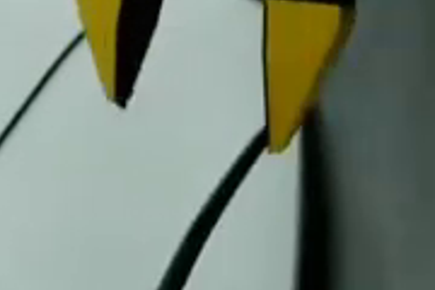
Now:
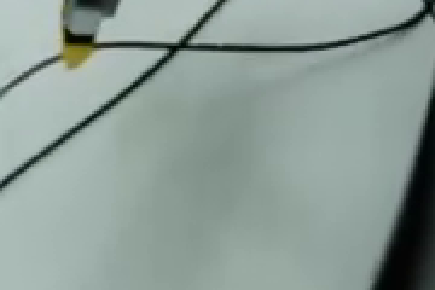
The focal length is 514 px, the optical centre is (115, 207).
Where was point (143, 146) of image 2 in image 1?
[20, 204]
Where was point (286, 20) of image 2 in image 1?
hidden
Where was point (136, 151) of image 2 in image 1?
[14, 211]
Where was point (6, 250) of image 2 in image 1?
out of view
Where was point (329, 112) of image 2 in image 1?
[199, 117]
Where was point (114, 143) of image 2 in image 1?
out of view
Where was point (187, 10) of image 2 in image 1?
[29, 45]
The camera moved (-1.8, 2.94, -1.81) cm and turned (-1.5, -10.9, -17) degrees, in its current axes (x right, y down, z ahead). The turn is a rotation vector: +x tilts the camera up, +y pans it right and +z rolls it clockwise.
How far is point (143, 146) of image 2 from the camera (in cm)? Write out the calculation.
In image 1: (20, 204)
Lens distortion: small
Corrected for the turn = (20, 204) rotated by (1.5, 10.9, 17) degrees = (124, 178)
Parallax in y = 178 − 146 = 32 px
Pixels from centre = 178 − 207 = -29 px
Depth = (focal length × move down − pixels from centre × move ahead) ÷ parallax = (514 × 2.94 − (-29) × (-1.81)) ÷ 32 = (1511.16 − 52.49) ÷ 32 = 1458.67 ÷ 32 = 45.6 cm
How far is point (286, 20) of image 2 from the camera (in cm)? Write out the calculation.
In image 1: hidden, so can't triangulate
Estimated depth ≈ 46.6 cm
